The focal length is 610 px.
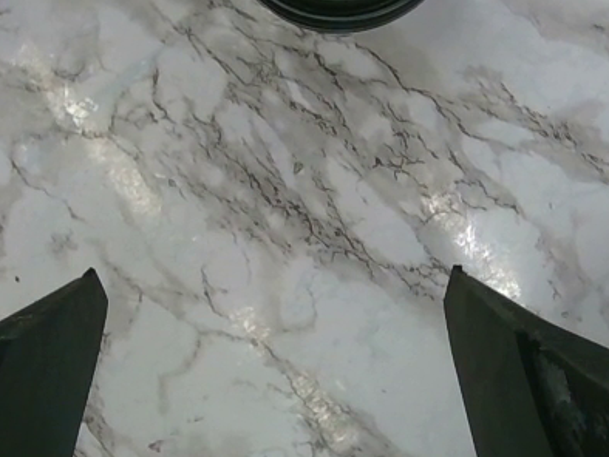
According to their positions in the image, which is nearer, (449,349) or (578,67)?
(578,67)

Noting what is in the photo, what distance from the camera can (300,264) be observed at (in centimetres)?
33.7

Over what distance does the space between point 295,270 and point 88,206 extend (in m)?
0.123

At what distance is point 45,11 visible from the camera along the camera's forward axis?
1.071 feet

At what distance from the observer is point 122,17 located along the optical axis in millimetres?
324

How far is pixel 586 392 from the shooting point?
80 mm

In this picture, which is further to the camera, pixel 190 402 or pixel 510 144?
pixel 190 402

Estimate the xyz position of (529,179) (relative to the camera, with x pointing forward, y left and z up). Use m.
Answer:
(0.322, -0.119, 0.026)

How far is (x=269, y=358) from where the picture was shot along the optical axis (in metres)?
0.347

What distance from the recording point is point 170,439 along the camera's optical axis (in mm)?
358

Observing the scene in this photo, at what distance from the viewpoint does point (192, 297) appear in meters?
0.344

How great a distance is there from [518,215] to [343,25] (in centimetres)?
16.3

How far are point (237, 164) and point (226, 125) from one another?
2.2cm

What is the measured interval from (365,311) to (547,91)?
0.152 metres

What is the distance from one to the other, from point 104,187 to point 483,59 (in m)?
0.217

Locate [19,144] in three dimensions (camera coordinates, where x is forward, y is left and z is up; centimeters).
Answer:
(33.8, 16.1, 4.8)

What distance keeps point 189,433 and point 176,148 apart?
16.5 cm

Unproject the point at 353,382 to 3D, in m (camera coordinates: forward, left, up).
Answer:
(0.345, -0.027, -0.086)

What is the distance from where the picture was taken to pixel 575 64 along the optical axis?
0.312 metres

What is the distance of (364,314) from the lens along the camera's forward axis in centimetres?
33.9
